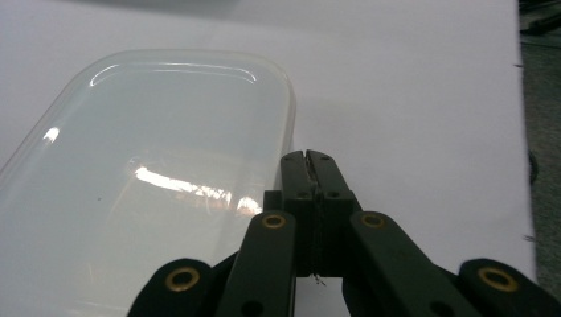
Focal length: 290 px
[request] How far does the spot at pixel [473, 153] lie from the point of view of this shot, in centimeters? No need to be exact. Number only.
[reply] 17
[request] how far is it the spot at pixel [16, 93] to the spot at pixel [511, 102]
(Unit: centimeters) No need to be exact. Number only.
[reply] 38
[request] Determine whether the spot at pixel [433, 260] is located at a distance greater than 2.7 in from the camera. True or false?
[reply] true
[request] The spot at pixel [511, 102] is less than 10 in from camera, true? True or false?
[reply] true
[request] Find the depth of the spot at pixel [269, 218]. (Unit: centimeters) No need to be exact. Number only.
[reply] 7
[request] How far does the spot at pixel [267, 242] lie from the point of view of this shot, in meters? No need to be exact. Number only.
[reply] 0.06
